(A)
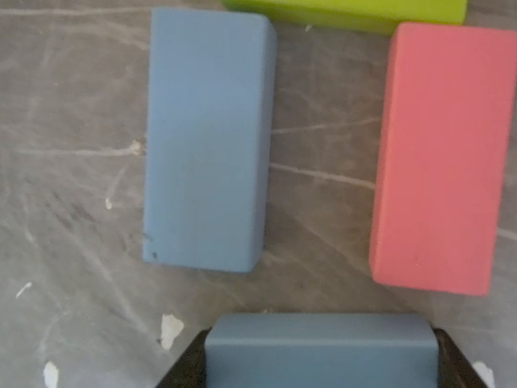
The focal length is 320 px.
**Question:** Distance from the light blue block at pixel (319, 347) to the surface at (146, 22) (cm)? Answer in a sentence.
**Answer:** The 3D distance between the surface at (146, 22) and the light blue block at pixel (319, 347) comes to 8.9 cm.

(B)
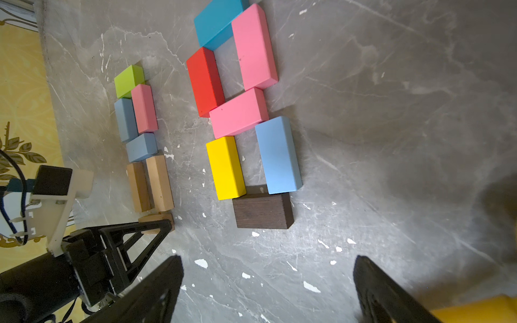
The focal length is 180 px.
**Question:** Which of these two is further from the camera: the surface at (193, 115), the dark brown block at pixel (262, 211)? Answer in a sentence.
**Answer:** Checking the surface at (193, 115) against the dark brown block at pixel (262, 211), the farther from the camera turns out to be the surface at (193, 115).

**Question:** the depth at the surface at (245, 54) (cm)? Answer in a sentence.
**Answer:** The distance between the lens and the surface at (245, 54) is 16.1 cm.

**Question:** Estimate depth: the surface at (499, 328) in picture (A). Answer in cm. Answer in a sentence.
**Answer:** The surface at (499, 328) in picture (A) lies at roughly 8.3 cm from the camera.

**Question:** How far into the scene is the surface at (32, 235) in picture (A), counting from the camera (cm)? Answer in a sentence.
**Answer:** The surface at (32, 235) in picture (A) has a depth from the camera of 10.8 cm.

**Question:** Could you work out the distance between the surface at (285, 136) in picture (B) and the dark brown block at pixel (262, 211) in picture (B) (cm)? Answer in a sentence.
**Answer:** The surface at (285, 136) in picture (B) and the dark brown block at pixel (262, 211) in picture (B) sit about 6.9 cm from each other.

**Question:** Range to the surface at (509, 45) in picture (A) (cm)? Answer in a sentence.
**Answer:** From where the picture was taken, the surface at (509, 45) in picture (A) is about 6.0 cm away.

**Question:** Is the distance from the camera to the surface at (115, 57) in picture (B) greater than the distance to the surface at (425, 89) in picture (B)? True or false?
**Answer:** True.

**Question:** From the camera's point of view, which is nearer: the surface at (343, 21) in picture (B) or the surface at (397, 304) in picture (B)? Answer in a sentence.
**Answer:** Looking at the surface at (343, 21) in picture (B) and the surface at (397, 304) in picture (B), what sits nearer the lens is the surface at (397, 304) in picture (B).

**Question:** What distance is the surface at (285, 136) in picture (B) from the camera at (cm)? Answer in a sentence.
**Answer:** The image puts the surface at (285, 136) in picture (B) at a depth of 15.1 cm.

